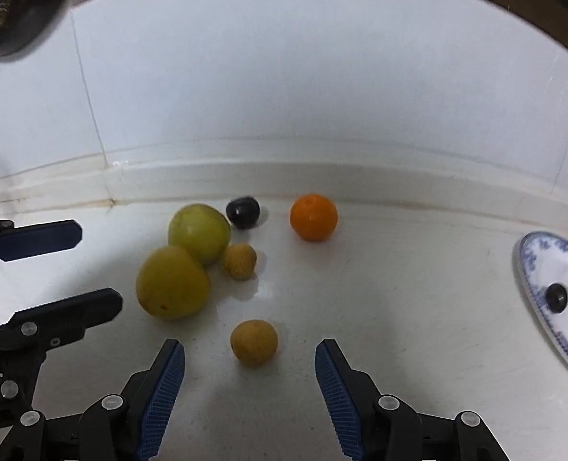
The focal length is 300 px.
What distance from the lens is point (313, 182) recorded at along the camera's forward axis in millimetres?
289

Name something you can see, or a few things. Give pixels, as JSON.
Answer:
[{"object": "blue-rimmed plate", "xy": [543, 272]}, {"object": "dark fruit", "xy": [556, 298]}]

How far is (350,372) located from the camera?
8.9 cm

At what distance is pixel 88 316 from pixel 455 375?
0.21 meters

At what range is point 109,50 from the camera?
8.40 inches

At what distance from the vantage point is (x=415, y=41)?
0.683 feet

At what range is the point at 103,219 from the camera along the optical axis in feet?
0.92

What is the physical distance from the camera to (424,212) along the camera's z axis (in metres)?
0.29

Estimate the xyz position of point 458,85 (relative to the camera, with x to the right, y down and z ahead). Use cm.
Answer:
(17.3, -14.5, 22.7)

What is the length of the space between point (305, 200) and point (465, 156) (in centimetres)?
19.4

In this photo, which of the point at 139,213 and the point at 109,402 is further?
the point at 139,213

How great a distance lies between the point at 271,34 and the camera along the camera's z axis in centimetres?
21.6

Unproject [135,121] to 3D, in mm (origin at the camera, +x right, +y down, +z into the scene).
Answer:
(-149, -118, 265)

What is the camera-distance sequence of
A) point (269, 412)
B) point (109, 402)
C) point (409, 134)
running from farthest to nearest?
point (409, 134), point (269, 412), point (109, 402)

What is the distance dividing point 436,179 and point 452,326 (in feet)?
0.52

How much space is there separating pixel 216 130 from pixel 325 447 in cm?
27.4

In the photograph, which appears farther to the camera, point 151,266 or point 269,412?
point 151,266

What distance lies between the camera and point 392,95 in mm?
244
